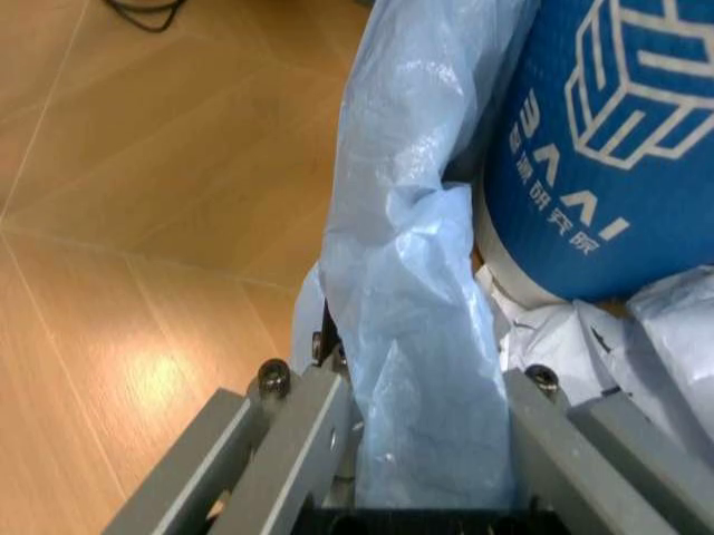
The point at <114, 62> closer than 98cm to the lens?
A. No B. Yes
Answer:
B. Yes
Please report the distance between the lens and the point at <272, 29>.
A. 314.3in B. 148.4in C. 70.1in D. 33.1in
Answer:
D. 33.1in
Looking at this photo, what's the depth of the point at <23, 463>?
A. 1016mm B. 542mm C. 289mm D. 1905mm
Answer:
B. 542mm
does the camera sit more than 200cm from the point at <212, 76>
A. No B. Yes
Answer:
A. No
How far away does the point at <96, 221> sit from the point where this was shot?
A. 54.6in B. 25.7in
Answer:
B. 25.7in
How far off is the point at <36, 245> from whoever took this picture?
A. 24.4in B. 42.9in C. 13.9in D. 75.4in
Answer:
A. 24.4in
